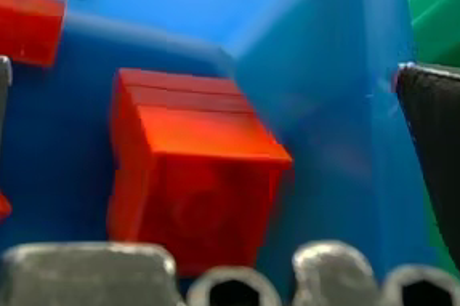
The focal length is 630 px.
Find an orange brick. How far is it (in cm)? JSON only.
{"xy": [189, 164], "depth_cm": 13.2}
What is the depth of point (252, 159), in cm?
13.6
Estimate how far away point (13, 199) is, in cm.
15.2
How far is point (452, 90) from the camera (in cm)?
8.5
